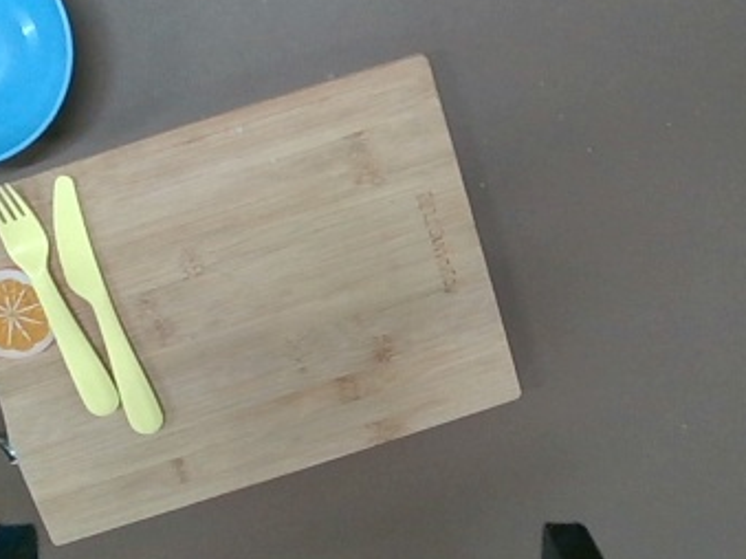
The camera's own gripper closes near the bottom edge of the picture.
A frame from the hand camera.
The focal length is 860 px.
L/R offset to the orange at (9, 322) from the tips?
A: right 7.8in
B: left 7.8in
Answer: B
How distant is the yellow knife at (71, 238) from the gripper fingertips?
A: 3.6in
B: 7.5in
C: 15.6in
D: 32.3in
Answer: C
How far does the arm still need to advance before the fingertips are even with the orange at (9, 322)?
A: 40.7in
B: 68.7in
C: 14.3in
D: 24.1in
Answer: C
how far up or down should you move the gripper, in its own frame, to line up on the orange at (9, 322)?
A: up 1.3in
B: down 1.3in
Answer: B
